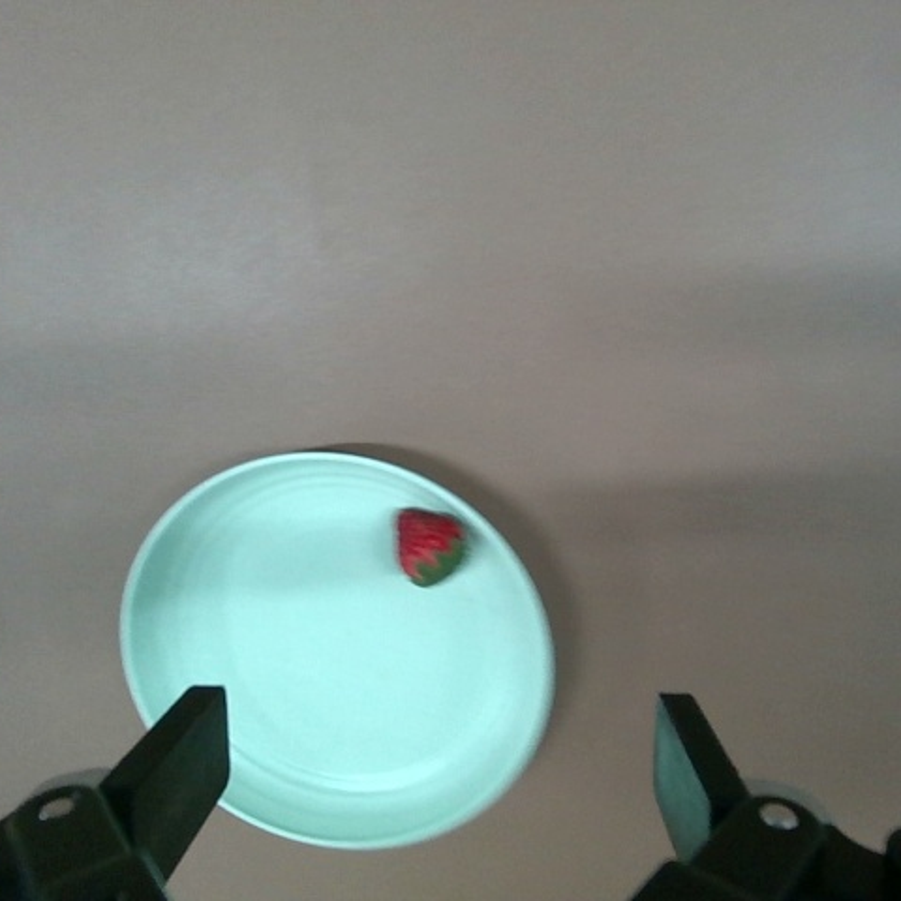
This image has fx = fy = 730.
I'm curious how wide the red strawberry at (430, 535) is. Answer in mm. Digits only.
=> 29
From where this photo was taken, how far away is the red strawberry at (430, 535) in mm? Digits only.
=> 312
